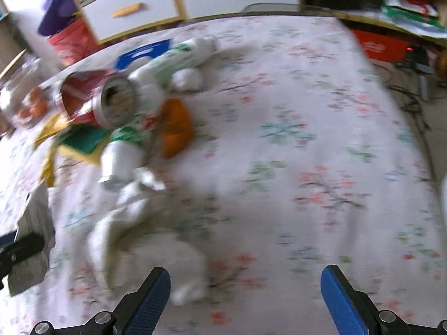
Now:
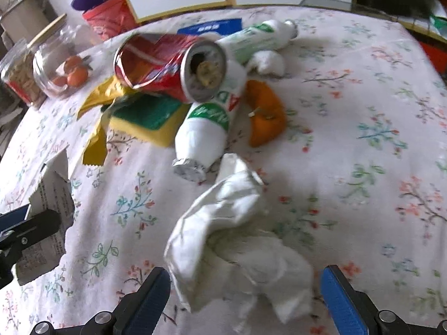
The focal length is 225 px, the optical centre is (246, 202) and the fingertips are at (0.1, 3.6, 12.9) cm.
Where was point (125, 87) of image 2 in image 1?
[67, 120]
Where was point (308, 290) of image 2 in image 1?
[199, 278]
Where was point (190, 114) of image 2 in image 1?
[111, 138]
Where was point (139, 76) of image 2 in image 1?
[73, 111]
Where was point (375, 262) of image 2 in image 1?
[271, 251]
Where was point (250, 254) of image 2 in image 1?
[143, 247]
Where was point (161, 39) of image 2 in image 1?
[89, 77]
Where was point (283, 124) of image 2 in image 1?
[189, 135]
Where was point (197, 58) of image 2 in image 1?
[111, 91]
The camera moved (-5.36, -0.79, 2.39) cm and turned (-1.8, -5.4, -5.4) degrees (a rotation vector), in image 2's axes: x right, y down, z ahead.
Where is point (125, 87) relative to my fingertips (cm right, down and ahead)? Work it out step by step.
Match in image 1: (67, 120)
Lens distortion: too large to triangulate
Depth by eye ≈ 14.2 cm
Right of the camera ≈ -9.5 cm
Down from the camera ≈ -9.0 cm
Offset = (right, down, depth) − fingertips = (-9.5, -9.0, 14.2) − (0.1, 3.6, 12.9) = (-9.6, -12.6, 1.3) cm
Between the fingers? no
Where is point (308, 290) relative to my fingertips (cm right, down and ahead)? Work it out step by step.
Match in image 1: (199, 278)
Lens distortion: too large to triangulate
Depth by eye ≈ 11.0 cm
Right of the camera ≈ 3.3 cm
Down from the camera ≈ 4.7 cm
Offset = (right, down, depth) − fingertips = (3.3, 4.7, 11.0) − (0.1, 3.6, 12.9) = (3.2, 1.1, -1.9) cm
Between the fingers? maybe
